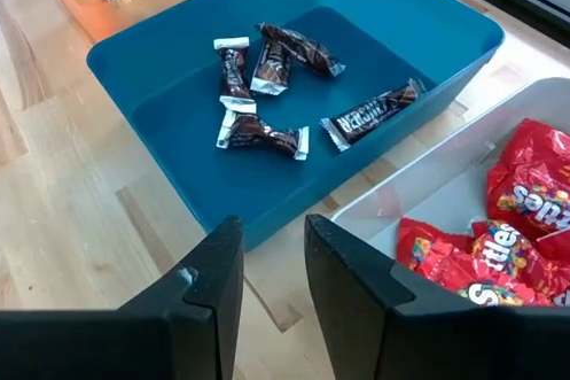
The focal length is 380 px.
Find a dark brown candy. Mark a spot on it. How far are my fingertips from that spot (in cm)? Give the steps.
Where the fingertips would meet: pixel (282, 235), depth ~ 10.9 cm
Dark brown candy: pixel (303, 47), depth ~ 31.9 cm
Ahead = object depth - fingertip depth = 31.9 - 10.9 = 21.0 cm
Right of the fingertips ~ 3.8 cm
Down from the fingertips ~ -12.4 cm
Total distance = sqrt(ahead**2 + right**2 + down**2) = sqrt(21.0**2 + 3.8**2 + (-12.4)**2) = 24.7 cm
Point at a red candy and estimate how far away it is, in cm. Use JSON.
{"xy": [551, 177], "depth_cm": 23.1}
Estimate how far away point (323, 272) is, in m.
0.09
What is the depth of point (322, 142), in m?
0.30
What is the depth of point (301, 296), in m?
0.24
